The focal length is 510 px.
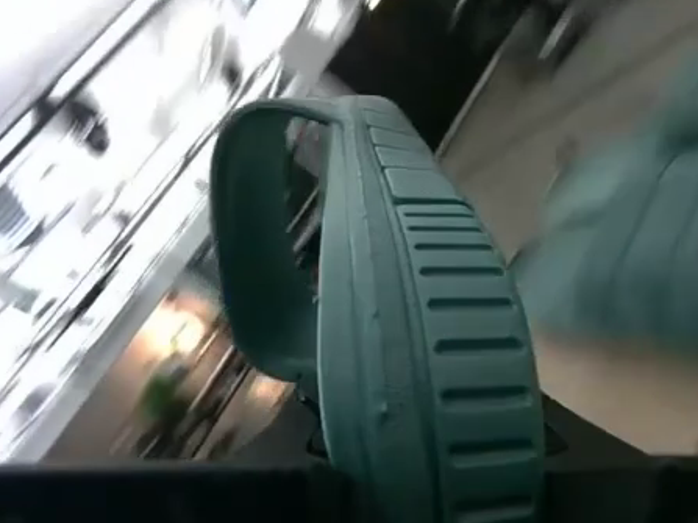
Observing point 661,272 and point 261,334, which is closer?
point 261,334

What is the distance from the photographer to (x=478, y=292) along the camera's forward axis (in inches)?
2.64

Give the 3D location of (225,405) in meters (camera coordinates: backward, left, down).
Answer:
(-2.870, 0.698, 0.815)

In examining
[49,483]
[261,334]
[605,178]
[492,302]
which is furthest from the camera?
[605,178]

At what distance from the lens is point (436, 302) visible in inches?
2.60

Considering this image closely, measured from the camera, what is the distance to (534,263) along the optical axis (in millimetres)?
401

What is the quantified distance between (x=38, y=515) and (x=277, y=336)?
0.137 meters

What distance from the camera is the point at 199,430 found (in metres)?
2.875

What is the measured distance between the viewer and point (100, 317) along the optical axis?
347.5 centimetres

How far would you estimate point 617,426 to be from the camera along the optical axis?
284 mm

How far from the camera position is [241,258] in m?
0.167

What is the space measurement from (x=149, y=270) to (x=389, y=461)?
3781mm

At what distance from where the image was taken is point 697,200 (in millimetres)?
263

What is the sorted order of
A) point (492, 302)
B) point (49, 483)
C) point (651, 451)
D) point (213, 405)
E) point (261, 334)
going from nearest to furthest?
point (49, 483), point (492, 302), point (261, 334), point (651, 451), point (213, 405)

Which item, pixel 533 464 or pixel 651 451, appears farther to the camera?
pixel 651 451

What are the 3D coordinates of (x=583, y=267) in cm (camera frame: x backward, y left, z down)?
(-32.9, -15.4, 0.4)

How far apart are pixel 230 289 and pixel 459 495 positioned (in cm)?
12.5

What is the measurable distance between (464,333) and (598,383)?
296 mm

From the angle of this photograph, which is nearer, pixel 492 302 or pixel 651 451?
pixel 492 302

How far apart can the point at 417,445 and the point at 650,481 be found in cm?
2.5

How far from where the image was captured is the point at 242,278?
0.552 feet

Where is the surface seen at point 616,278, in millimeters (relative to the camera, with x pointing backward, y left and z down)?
(-292, -157, 10)

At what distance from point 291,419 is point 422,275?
0.087 ft
